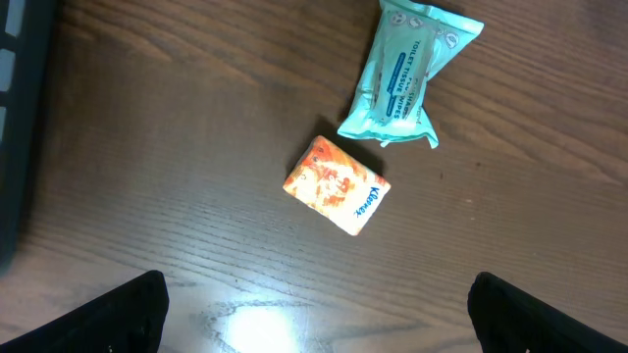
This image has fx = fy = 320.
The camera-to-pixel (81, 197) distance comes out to 26.4 centimetres.
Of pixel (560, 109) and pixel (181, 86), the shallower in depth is pixel (181, 86).
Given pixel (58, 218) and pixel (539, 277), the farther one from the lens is pixel (539, 277).
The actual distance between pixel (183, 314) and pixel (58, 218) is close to 13.3 centimetres.
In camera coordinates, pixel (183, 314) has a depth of 28.3 centimetres.
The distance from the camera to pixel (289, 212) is 28.6 centimetres.
